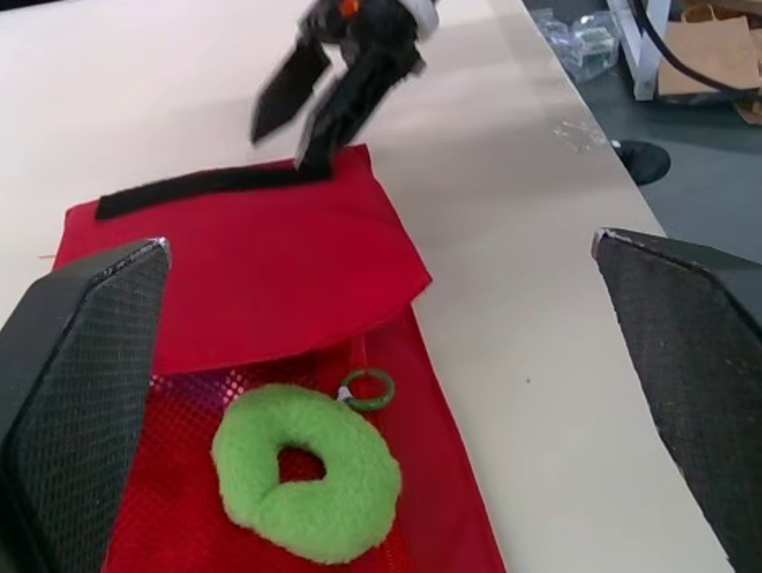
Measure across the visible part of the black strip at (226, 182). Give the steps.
Real size ≈ 11.8 cm
Edge pixels: (97, 205), (322, 165)
Size in the image = √((322 - 97)² + (205 - 165)²) = 229 px
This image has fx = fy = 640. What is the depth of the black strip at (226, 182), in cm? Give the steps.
Distance = focal length × real size / size in the image = 640 × 11.8 / 229 = 33.0 cm
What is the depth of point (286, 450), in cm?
24.8
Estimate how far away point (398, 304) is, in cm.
25.4
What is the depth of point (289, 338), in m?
0.24
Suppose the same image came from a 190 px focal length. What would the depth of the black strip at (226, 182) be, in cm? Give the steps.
Distance = focal length × real size / size in the image = 190 × 11.8 / 229 = 9.8 cm
